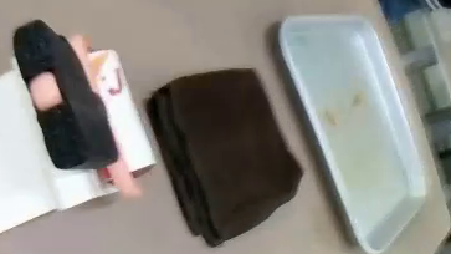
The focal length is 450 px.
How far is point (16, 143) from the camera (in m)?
0.270
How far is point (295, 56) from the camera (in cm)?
62.5
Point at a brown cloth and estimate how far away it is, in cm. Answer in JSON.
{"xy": [230, 163], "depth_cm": 47.8}
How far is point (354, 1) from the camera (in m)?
0.828
